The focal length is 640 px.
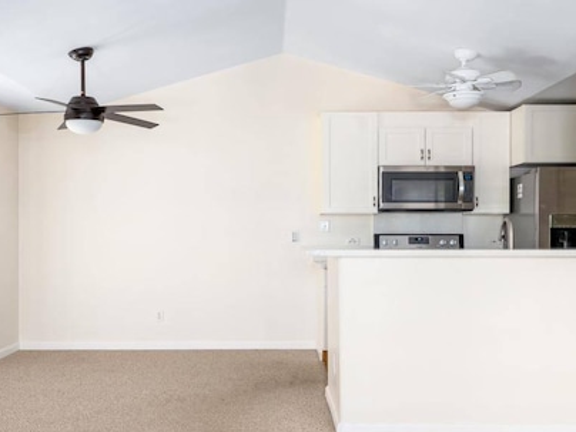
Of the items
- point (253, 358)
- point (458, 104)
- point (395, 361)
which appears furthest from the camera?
point (253, 358)

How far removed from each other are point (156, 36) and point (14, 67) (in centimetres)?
106

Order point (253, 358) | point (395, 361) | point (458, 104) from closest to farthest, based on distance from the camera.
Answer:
point (395, 361), point (458, 104), point (253, 358)

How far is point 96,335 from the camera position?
238 inches

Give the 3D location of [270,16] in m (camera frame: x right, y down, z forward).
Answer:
(-0.14, -1.54, 4.92)

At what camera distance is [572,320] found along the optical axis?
3.75 m

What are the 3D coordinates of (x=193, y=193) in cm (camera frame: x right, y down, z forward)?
(-92, -22, 610)

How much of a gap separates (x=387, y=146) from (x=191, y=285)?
7.35ft

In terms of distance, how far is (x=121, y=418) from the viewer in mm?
3931

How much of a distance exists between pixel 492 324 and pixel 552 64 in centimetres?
207

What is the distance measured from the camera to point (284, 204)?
20.1 ft

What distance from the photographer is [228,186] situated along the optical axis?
611 centimetres

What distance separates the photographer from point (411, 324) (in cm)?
370

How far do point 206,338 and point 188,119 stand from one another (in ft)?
6.93

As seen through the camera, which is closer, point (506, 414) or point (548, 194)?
point (506, 414)

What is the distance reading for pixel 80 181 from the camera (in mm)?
6048

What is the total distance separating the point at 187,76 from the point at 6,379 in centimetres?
308

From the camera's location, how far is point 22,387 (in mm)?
4649

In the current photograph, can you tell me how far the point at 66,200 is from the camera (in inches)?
238

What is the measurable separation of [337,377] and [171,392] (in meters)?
1.37

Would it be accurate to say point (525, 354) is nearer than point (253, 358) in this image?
Yes

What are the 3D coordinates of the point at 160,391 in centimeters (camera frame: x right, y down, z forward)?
(-93, 127, 458)

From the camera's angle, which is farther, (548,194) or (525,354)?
(548,194)
